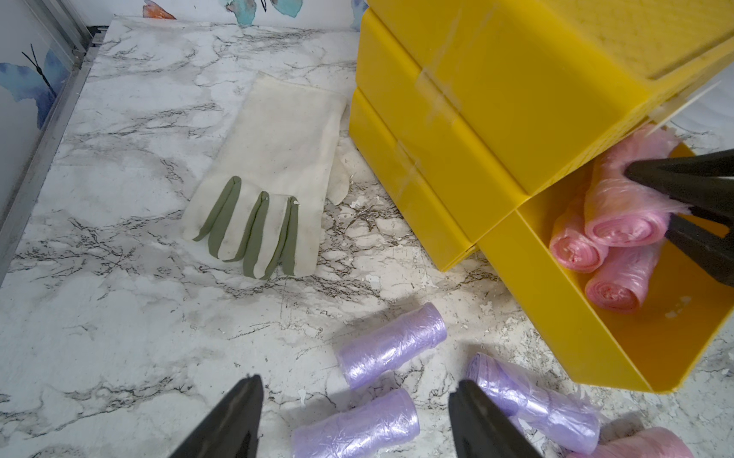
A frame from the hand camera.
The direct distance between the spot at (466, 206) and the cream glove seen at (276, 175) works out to 0.213 meters.
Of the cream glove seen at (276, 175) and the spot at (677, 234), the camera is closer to the spot at (677, 234).
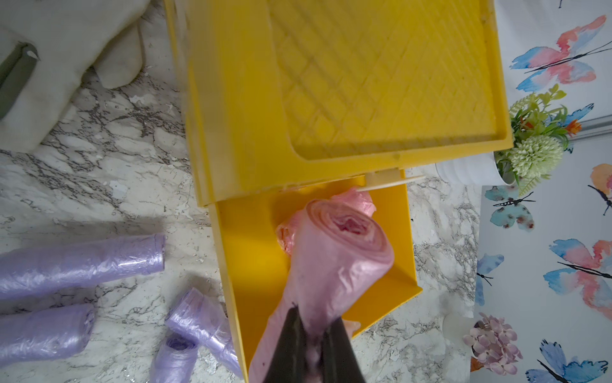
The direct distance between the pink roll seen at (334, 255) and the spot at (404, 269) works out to 0.196 meters.
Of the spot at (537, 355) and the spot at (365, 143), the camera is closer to the spot at (365, 143).
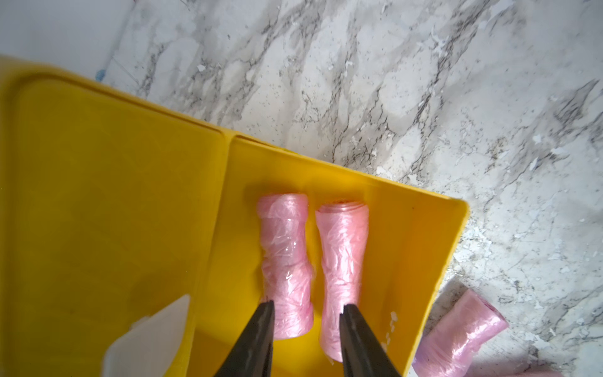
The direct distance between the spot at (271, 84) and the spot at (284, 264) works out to 0.204 meters.
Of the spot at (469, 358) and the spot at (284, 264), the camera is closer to the spot at (284, 264).
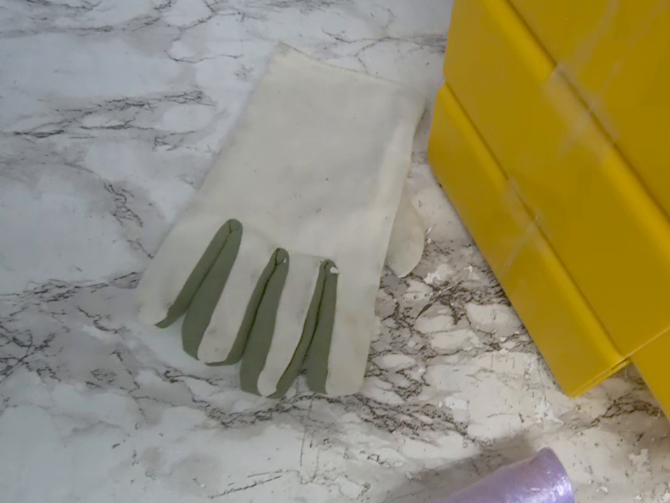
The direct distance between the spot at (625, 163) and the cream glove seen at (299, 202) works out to 0.224 meters.
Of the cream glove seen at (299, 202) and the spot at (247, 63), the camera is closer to the cream glove seen at (299, 202).
